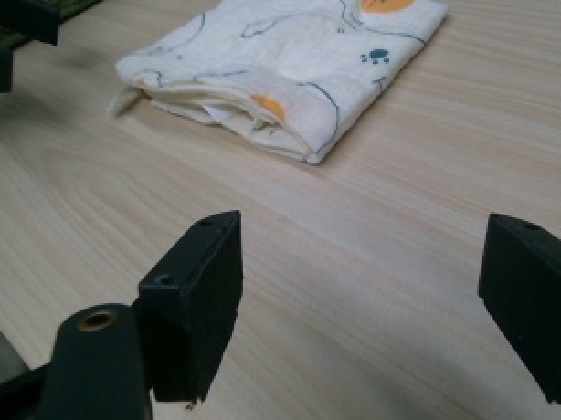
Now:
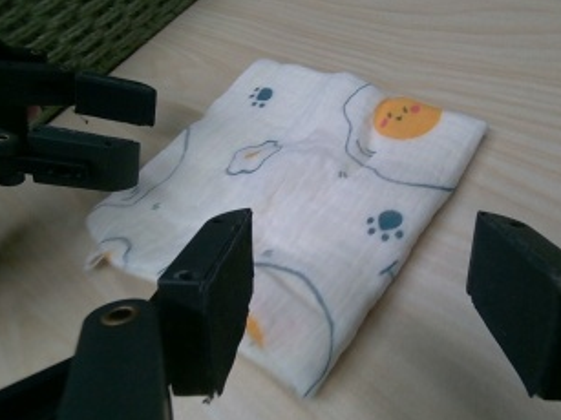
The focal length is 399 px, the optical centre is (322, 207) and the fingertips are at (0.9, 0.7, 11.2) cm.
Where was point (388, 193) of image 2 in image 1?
[376, 39]
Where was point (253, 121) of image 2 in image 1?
[262, 7]
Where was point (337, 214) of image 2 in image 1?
[336, 54]
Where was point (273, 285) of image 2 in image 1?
[289, 85]
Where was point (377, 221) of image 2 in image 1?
[368, 55]
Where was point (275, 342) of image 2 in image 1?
[293, 115]
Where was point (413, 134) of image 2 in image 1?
[394, 9]
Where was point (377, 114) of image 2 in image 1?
[364, 1]
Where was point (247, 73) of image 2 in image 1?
out of view
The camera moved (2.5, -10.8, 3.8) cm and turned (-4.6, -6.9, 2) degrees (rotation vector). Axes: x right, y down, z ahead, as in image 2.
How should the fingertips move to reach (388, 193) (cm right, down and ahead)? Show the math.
In image 1: (376, 39)
Lens distortion: small
Without the rotation = (376, 39) rotated by (4.6, 6.9, -2) degrees = (422, -8)
Shift in y = -8 - 193 = -201 px
Pixels from centre = -8 - 207 = -215 px
Depth = (focal length · move down - pixels from centre · move ahead) / shift = (399 · (-10.8) - (-215) · 3.8) / (-201) = (-4309.2 - (-817)) / (-201) = -3492.2 / (-201) = 17.4 cm
Right of the camera = (x - centre x) · depth / focal length = (388 - 322) · 17.4 / 399 = 2.9 cm
Down from the camera = (y - centre y) · depth / focal length = (193 - 207) · 17.4 / 399 = -0.6 cm
Offset = (right, down, depth) - fingertips = (2.9, -0.6, 17.4) - (0.9, 0.7, 11.2) = (2.0, -1.3, 6.2) cm
Is that point where the fingertips would close? no
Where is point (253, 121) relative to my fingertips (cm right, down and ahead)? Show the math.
In image 1: (262, 7)
Lens distortion: small
Without the rotation = (262, 7) rotated by (4.6, 6.9, -2) degrees = (301, -31)
Shift in y = -31 - 121 = -152 px
Pixels from centre = -31 - 207 = -238 px
Depth = (focal length · move down - pixels from centre · move ahead) / shift = (399 · (-10.8) - (-238) · 3.8) / (-152) = (-4309.2 - (-904.4)) / (-152) = -3404.8 / (-152) = 22.4 cm
Right of the camera = (x - centre x) · depth / focal length = (253 - 322) · 22.4 / 399 = -3.9 cm
Down from the camera = (y - centre y) · depth / focal length = (121 - 207) · 22.4 / 399 = -4.8 cm
Offset = (right, down, depth) - fingertips = (-3.9, -4.8, 22.4) - (0.9, 0.7, 11.2) = (-4.8, -5.5, 11.2) cm
Is that point where the fingertips would close? no
